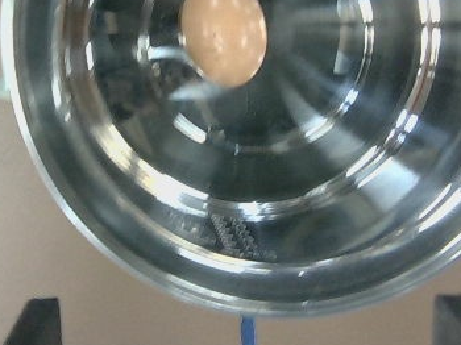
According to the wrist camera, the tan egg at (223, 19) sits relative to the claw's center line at 3 inches up.
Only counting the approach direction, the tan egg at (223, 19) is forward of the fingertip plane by 7 inches.
